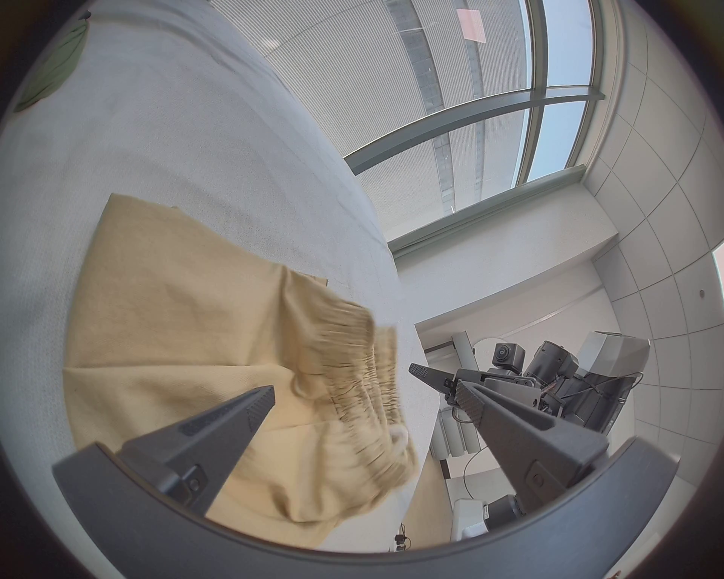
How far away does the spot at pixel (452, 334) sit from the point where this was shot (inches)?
Approx. 87.9 inches
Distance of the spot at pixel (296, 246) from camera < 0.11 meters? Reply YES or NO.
NO
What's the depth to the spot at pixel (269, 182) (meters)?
Approx. 0.250 meters
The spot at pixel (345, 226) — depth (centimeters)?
Approx. 52.1 centimeters
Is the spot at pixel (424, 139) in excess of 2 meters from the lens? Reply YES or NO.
NO
